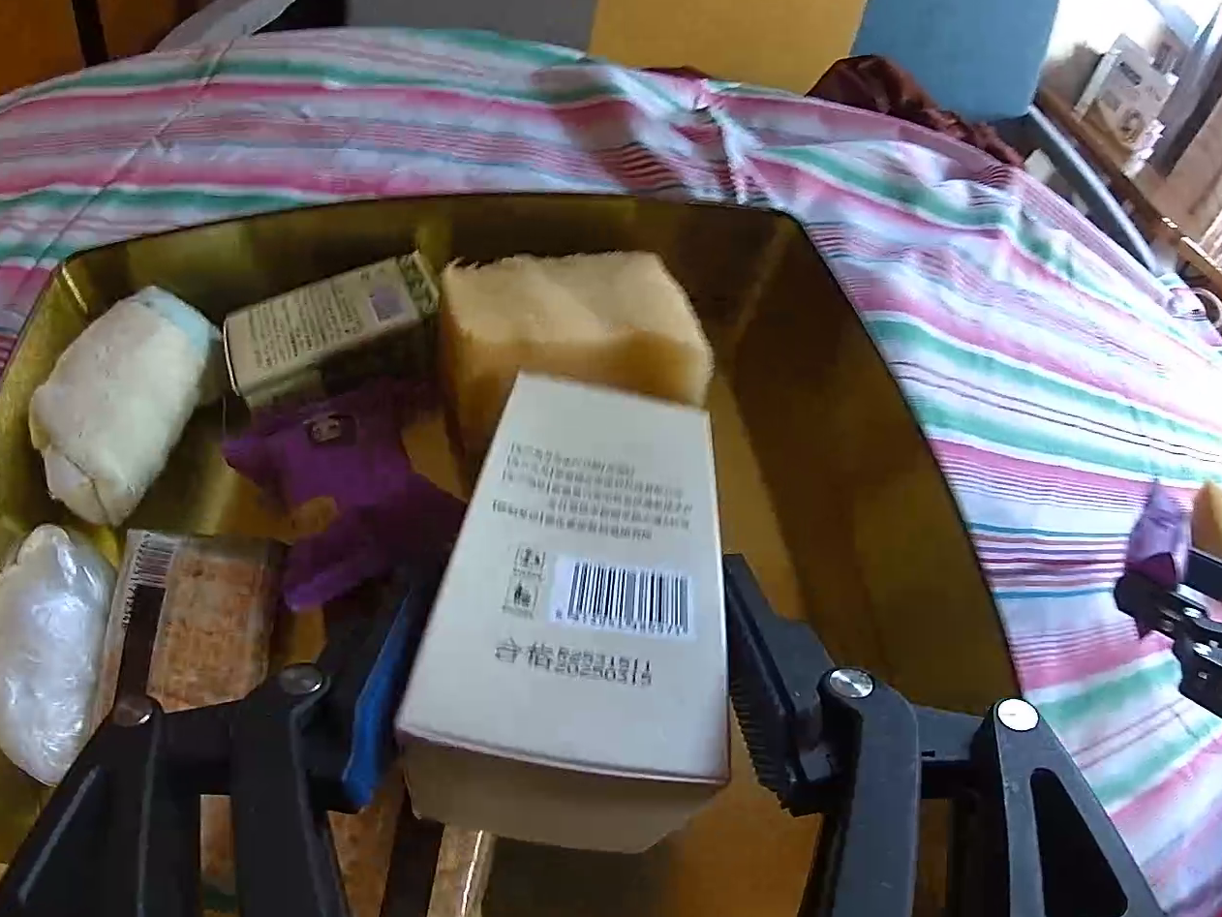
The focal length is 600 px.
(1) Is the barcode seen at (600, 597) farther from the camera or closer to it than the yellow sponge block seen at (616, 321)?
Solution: closer
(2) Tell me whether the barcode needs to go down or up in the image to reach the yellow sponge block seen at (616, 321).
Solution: up
